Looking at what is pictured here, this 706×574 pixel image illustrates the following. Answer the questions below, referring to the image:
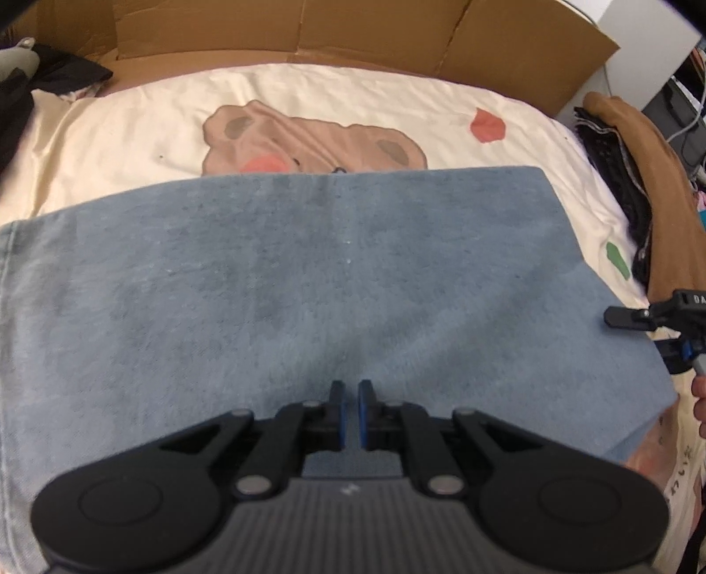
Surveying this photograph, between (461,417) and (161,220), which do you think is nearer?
(461,417)

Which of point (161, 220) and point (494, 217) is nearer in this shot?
point (161, 220)

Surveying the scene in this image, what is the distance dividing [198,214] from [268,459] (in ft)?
0.476

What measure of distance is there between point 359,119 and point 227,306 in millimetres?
231

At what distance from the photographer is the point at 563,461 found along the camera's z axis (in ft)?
0.185

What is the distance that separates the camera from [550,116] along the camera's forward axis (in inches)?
16.34

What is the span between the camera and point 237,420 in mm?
85

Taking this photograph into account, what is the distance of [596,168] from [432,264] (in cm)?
40.9

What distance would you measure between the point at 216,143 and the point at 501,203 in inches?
9.68

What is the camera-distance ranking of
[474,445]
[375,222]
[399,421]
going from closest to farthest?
[474,445]
[399,421]
[375,222]

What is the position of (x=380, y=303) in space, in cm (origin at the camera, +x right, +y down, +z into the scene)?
(1.7, -0.2, 18.9)

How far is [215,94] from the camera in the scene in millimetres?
251

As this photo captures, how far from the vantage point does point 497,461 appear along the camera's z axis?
0.202ft

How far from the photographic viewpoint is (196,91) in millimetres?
250

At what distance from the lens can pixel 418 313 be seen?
192 millimetres

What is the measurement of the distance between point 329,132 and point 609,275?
33.5cm

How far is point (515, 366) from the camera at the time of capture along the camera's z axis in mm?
193

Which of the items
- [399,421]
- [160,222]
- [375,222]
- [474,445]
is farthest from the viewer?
[375,222]

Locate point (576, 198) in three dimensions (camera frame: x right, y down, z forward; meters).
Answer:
(0.281, -0.135, 0.319)

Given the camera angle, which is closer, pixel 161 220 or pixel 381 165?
pixel 161 220

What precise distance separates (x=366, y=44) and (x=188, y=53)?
0.256 m

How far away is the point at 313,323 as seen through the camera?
6.83 inches

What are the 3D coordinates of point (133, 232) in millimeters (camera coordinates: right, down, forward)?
(-120, -41, 147)
